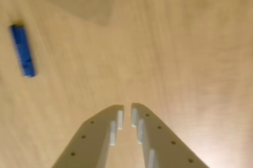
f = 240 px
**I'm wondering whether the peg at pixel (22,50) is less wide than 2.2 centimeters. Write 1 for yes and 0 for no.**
1

